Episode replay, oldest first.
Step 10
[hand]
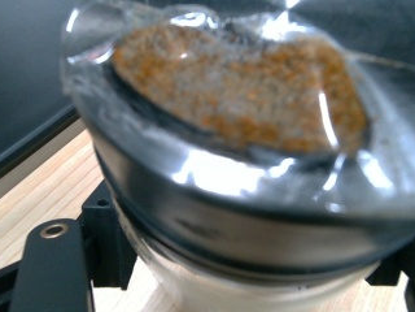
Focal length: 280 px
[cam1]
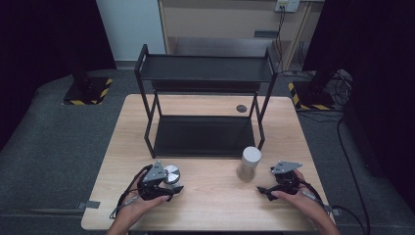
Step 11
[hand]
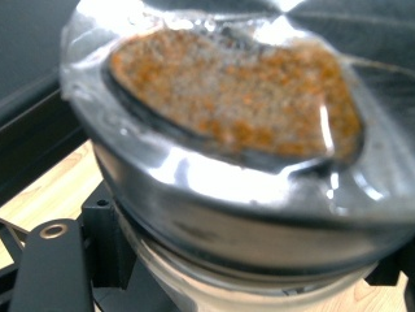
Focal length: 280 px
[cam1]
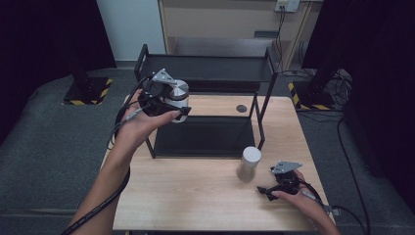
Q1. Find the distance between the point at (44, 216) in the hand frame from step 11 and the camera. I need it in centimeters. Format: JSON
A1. {"answer_cm": 43.1}

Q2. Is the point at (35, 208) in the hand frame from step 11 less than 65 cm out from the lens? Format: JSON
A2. {"answer": true}

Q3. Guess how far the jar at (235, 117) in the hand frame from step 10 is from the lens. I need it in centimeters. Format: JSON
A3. {"answer_cm": 17.4}

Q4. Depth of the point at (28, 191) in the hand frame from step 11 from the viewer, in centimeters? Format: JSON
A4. {"answer_cm": 45.6}

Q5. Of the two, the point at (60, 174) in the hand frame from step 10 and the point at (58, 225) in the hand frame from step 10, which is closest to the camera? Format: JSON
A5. {"answer": "point at (58, 225) in the hand frame from step 10"}

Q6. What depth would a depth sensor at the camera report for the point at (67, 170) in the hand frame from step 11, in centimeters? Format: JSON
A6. {"answer_cm": 47.2}

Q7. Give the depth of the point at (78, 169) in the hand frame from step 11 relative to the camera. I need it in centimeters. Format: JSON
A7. {"answer_cm": 47.1}

